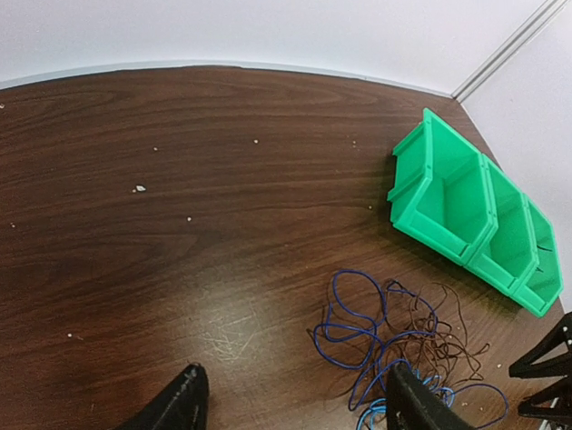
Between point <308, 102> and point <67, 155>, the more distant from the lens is point <308, 102>.
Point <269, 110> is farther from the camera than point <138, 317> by 0.156 metres.
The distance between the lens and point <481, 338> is 0.336 metres.
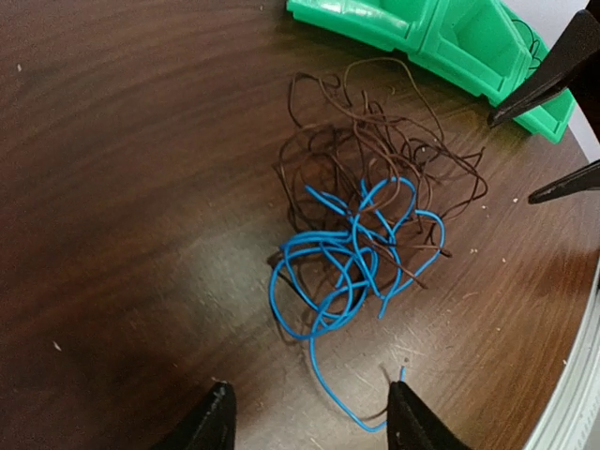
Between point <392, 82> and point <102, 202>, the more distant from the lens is point <392, 82>.
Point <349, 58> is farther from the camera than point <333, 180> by 0.046 metres.
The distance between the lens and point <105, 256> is 0.139 metres.
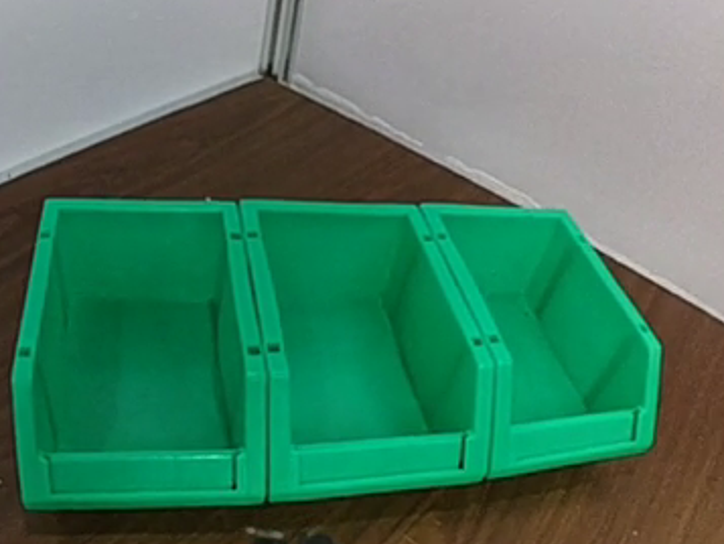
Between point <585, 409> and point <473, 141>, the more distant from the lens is point <473, 141>.
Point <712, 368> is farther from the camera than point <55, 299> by 0.154 metres.
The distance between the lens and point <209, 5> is 0.650 metres.
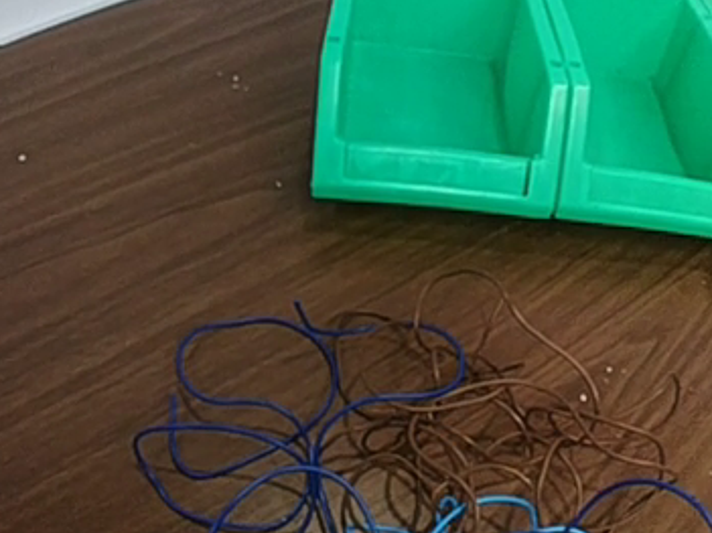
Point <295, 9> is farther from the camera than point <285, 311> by 0.165 metres.
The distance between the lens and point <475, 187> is 0.326 metres.
